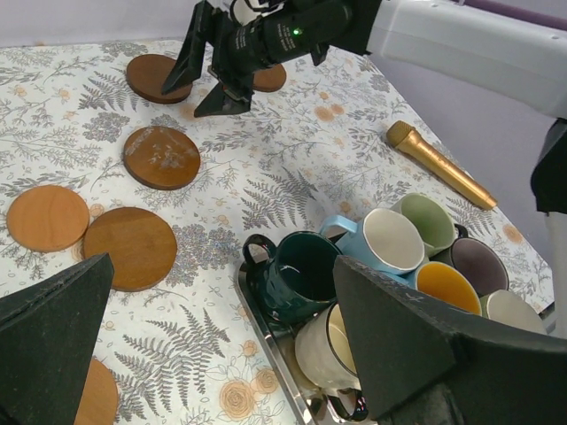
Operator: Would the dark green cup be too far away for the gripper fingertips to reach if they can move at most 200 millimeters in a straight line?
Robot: yes
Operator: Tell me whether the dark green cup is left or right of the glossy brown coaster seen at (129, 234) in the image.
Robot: right
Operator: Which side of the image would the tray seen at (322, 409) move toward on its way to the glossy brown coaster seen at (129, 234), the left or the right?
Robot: left
